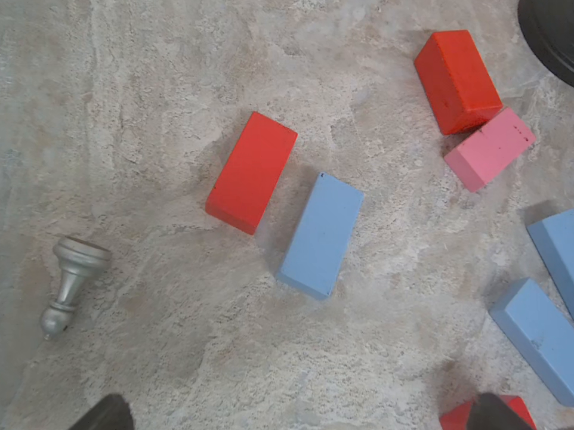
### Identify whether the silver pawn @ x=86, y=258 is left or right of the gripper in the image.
left

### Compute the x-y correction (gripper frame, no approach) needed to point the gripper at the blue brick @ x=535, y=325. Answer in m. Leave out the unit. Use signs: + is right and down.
[+0.124, +0.074]

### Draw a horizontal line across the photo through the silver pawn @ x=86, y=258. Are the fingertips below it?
yes

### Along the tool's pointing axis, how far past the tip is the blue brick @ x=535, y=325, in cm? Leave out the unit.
9.5

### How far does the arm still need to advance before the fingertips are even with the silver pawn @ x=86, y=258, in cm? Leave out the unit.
7.8

